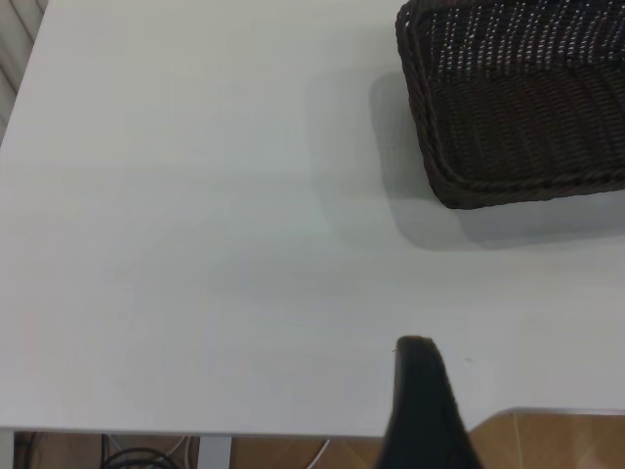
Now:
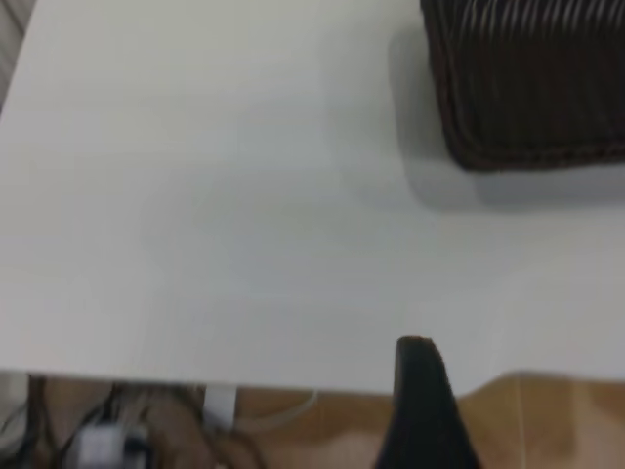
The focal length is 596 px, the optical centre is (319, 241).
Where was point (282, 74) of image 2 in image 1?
[267, 122]
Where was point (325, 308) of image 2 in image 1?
[315, 348]
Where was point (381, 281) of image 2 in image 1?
[371, 320]
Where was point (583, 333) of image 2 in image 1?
[579, 365]
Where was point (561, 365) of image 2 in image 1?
[559, 399]
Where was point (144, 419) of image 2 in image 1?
out of view
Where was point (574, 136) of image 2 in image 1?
[555, 170]
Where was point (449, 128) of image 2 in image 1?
[431, 163]
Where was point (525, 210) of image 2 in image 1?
[512, 244]
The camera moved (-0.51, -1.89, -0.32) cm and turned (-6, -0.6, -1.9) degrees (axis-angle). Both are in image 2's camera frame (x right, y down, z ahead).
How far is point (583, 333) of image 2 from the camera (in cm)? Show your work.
In image 1: (579, 365)
Lens distortion: small
Without the rotation = (579, 365) rotated by (6, 0.6, 1.9) degrees = (579, 310)
Shift in y = 310 - 333 = -23 px
Pixels from centre = 310 - 241 = 69 px
Depth = (focal length * move down - pixels from centre * move ahead) / shift = (596 * (-1.89) - 69 * (-0.32)) / (-23) = (-1126.44 - (-22.08)) / (-23) = -1104.36 / (-23) = 48.0 cm
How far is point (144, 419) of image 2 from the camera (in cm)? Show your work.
In image 1: out of view, so can't triangulate
Estimated depth ≈ 136.6 cm
